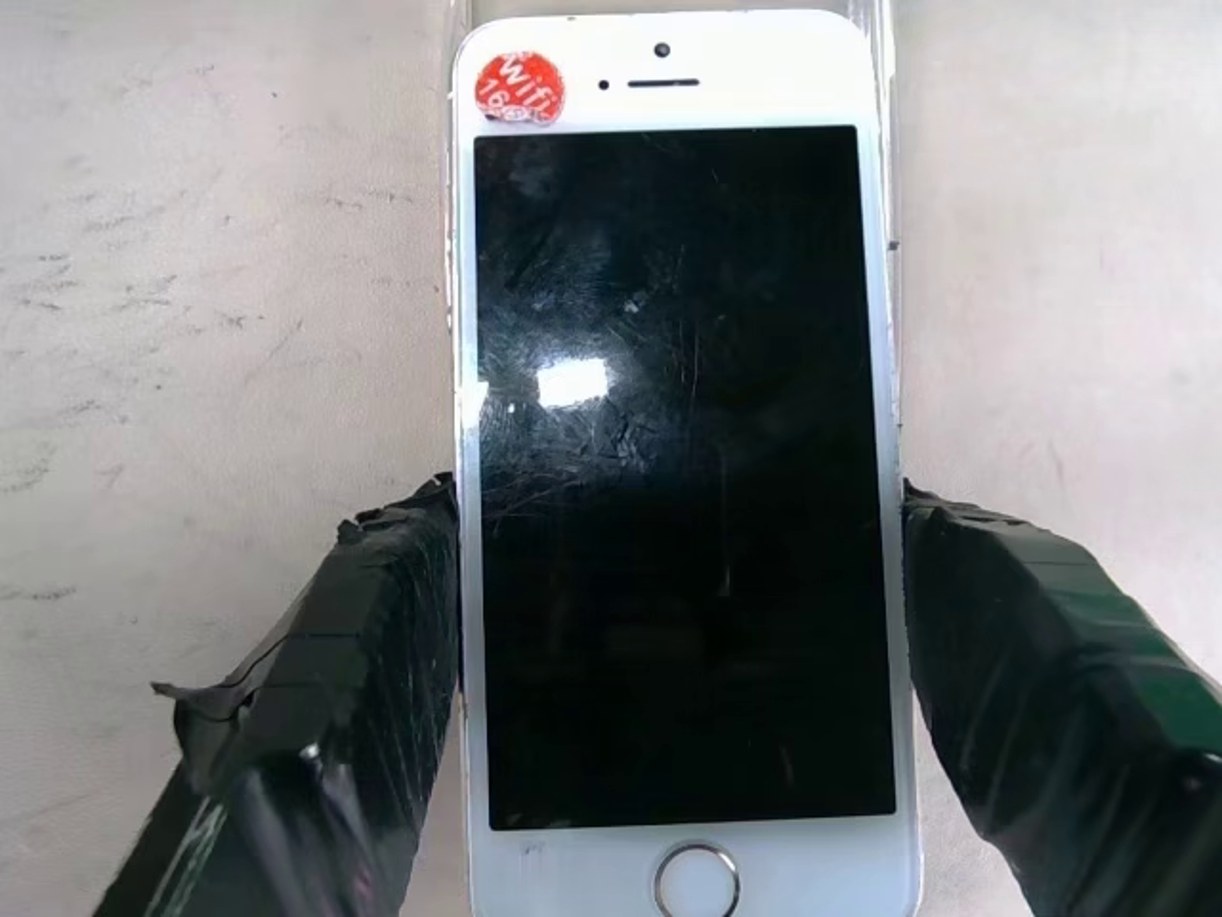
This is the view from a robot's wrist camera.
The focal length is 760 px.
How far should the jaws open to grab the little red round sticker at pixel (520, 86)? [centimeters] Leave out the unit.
1.1
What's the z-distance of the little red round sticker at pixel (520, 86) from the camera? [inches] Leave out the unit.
3.7
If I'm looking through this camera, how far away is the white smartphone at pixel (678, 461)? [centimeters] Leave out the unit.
9.2
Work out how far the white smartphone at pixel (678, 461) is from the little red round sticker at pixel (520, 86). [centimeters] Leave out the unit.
5.2
